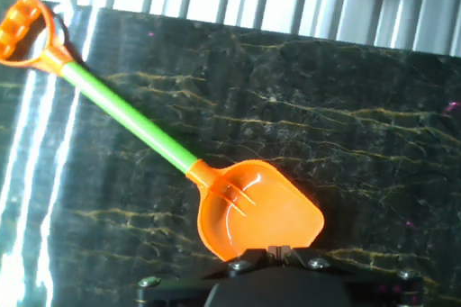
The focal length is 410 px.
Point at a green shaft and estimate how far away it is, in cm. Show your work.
Location: (80, 77)
Endpoints: (64, 65), (191, 166)
Size in the image = √((191 - 64)² + (166 - 65)²) = 162 px
Real size ≈ 16.9 cm
Depth = focal length · real size / size in the image = 410 · 16.9 / 162 = 42.8 cm
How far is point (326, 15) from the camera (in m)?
0.426
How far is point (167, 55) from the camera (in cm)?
43.1
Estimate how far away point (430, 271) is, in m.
0.422
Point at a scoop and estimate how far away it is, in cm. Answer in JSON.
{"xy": [257, 213], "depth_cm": 42.4}
